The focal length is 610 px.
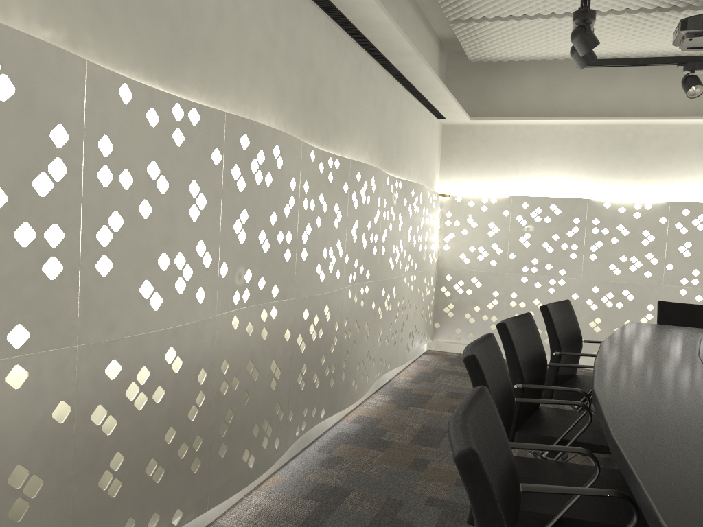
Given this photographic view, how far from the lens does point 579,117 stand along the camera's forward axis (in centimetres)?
482

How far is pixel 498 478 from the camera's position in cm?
112

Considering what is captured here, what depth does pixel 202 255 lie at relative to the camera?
1.86 metres

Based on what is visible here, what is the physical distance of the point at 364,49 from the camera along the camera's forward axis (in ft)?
10.7

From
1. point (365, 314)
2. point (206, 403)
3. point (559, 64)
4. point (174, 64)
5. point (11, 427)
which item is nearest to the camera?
point (11, 427)

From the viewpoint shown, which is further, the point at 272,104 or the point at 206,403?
the point at 272,104

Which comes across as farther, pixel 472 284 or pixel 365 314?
pixel 472 284

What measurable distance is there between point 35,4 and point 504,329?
1.71 m

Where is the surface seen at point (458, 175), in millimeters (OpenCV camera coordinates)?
(950, -780, 5384)

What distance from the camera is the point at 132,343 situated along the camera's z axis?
156 cm

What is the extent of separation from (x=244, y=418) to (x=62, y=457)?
848mm

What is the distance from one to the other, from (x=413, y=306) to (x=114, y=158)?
3.36 metres

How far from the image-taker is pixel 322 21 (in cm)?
275

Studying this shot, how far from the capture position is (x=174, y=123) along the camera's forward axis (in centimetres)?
171

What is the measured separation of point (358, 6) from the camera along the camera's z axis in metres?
2.63

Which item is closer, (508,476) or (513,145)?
(508,476)

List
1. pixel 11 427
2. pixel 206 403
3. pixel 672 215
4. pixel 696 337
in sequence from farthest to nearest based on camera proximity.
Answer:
pixel 672 215 > pixel 696 337 > pixel 206 403 > pixel 11 427

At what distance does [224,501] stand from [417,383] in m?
2.38

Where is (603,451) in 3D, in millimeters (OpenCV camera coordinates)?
(846, 632, 2042)

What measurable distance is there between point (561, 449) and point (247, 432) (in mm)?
1165

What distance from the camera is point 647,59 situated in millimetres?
3378

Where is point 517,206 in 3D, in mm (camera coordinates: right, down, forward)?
(1390, -479, 5085)

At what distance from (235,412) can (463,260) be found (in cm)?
344
